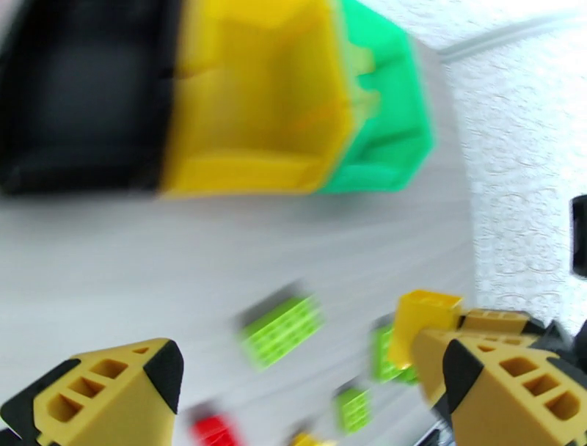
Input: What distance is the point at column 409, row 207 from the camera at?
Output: roughly 391 millimetres
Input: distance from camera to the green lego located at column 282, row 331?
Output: roughly 224 millimetres
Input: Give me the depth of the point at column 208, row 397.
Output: roughly 197 millimetres
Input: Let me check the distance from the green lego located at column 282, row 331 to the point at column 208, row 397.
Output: roughly 81 millimetres
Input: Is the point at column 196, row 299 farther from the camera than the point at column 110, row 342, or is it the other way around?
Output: the point at column 196, row 299
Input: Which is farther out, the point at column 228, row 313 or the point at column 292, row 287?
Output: the point at column 292, row 287
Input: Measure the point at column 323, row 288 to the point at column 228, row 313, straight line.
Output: roughly 98 millimetres
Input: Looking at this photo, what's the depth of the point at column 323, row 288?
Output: roughly 283 millimetres
